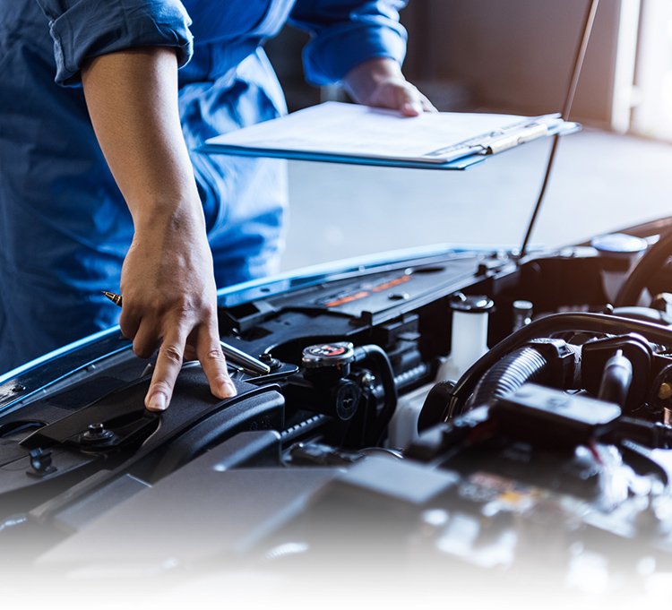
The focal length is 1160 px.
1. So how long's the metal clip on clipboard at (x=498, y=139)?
12.6 cm
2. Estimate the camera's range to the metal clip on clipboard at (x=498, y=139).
103.6 cm
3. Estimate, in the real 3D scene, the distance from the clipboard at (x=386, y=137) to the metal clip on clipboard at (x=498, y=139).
12.1 cm
